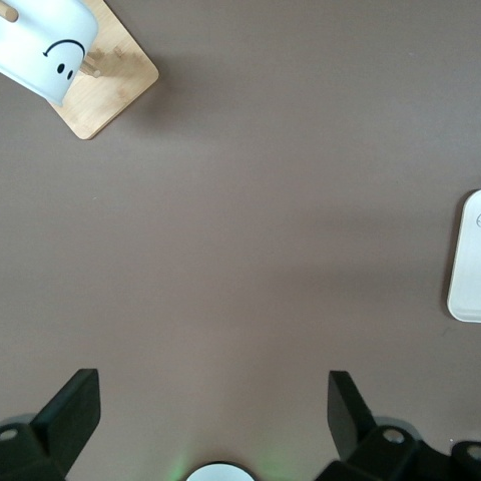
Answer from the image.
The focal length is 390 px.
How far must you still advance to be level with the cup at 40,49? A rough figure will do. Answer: 18 cm
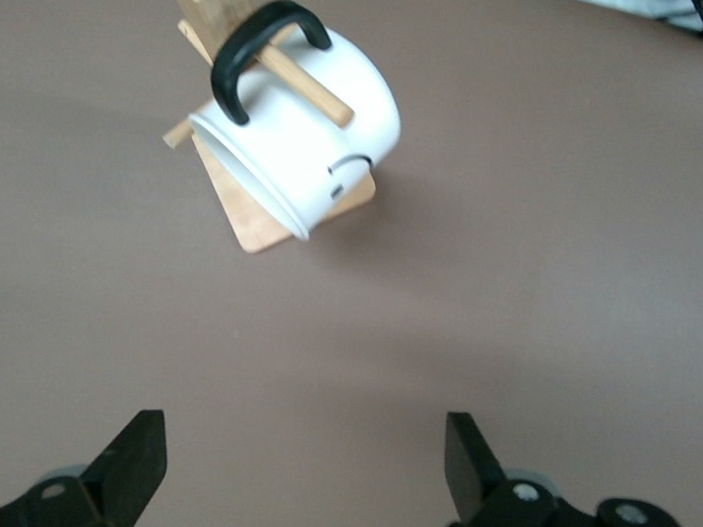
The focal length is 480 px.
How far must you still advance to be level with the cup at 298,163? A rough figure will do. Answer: 9 cm
